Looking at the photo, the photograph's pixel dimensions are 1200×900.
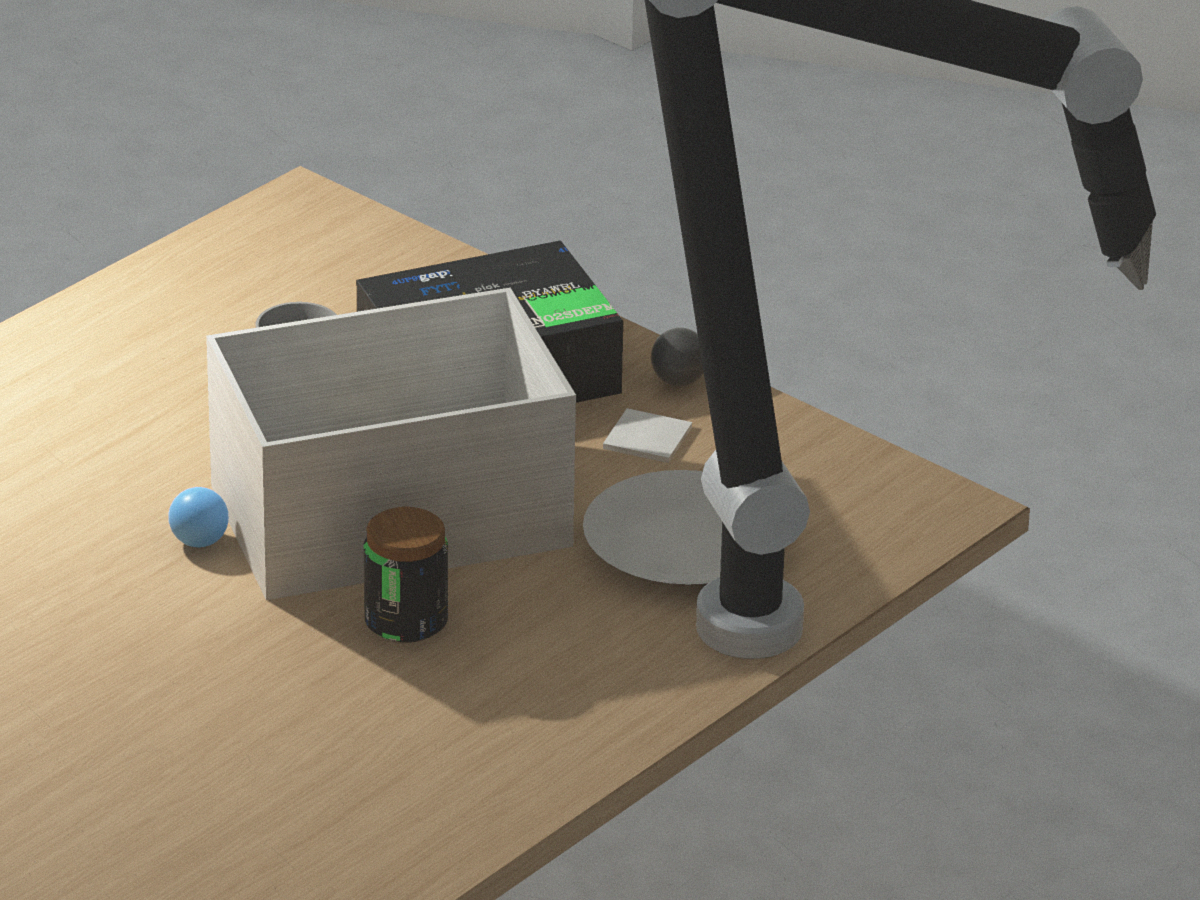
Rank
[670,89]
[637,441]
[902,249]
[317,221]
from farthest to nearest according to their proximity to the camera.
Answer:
[902,249] > [317,221] > [637,441] > [670,89]

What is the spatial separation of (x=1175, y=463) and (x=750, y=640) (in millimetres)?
1897

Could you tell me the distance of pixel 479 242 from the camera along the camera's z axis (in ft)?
21.502

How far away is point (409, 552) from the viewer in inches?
169.22

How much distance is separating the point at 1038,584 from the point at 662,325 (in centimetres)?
75.3

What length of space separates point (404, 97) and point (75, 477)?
2391 millimetres

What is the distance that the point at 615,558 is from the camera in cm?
444.8

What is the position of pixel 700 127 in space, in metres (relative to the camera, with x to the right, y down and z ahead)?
(0.085, -0.274, 4.034)

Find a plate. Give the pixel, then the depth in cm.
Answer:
(657, 528), 451.2 cm

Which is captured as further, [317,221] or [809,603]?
[317,221]

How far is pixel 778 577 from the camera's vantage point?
14.204ft

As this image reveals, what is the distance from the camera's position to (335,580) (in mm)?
4423

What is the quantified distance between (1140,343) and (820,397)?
18.04 inches

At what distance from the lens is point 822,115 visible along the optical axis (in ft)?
22.545

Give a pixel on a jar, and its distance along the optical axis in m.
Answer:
[406,574], 4.308 m

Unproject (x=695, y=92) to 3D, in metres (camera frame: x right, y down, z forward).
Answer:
(0.081, -0.302, 4.013)

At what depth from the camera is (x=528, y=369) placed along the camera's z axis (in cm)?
451.9

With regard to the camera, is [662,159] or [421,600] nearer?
[421,600]

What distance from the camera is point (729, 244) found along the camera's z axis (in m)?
4.107
